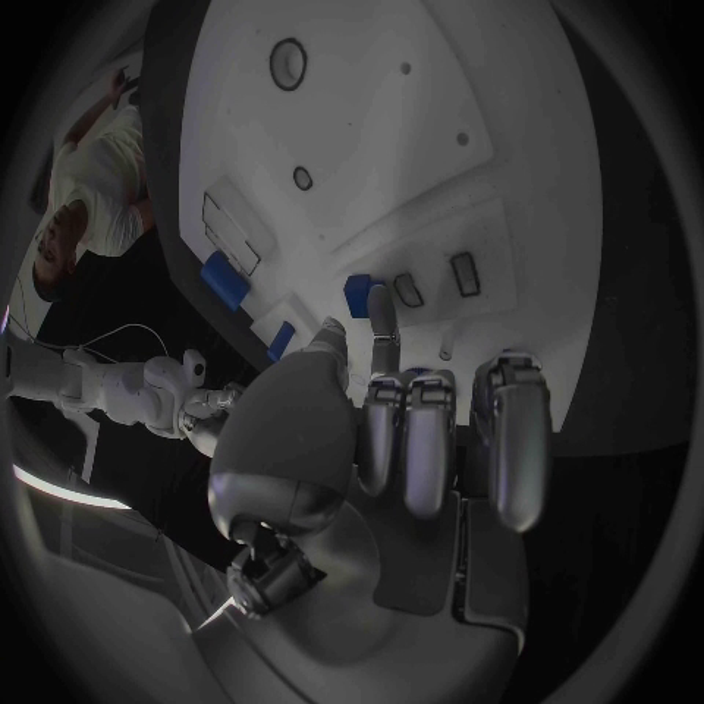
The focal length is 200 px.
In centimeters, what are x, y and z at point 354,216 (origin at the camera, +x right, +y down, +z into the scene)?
(0.0, -6.2, 10.0)

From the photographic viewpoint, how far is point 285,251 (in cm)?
15.7

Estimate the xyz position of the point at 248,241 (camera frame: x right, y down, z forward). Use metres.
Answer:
(-0.084, -0.073, 0.136)

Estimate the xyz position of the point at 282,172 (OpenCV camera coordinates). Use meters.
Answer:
(-0.043, -0.088, 0.096)

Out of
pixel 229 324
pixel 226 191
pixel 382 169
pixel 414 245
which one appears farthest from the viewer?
pixel 229 324

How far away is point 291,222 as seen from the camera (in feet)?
0.431

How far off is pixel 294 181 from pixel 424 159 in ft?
0.245

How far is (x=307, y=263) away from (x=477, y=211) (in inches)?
5.06

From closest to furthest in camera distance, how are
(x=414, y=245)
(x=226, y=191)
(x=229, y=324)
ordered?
(x=414, y=245)
(x=226, y=191)
(x=229, y=324)

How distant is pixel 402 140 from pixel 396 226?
4.2 centimetres

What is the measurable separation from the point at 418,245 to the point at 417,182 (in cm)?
2.8

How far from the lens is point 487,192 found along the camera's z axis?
0.067 m

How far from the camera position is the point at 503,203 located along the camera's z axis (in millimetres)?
66

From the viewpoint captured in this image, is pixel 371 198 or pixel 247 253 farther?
pixel 247 253

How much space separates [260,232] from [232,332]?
36.7 centimetres

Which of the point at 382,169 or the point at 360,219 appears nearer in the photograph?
the point at 382,169

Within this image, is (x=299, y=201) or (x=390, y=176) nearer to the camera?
(x=390, y=176)

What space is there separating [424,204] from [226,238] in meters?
0.166

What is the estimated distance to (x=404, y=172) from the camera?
2.87 inches

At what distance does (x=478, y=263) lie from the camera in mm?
86

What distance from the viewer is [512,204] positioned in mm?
63

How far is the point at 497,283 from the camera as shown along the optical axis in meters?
0.086

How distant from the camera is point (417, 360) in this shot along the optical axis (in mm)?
181
